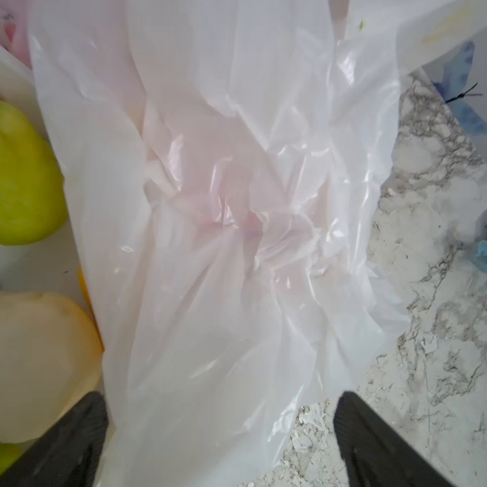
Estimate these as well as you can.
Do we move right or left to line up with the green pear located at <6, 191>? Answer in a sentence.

Relative to the end effector, the green pear located at <6, 191> falls on the left.

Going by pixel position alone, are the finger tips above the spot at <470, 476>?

Yes.

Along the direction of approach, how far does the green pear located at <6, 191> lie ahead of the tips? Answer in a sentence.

Looking down the gripper's axis, the fingertips are behind the green pear located at <6, 191> by 95 mm.

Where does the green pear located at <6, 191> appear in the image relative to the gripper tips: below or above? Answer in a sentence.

The green pear located at <6, 191> appears above the gripper tips in the image.

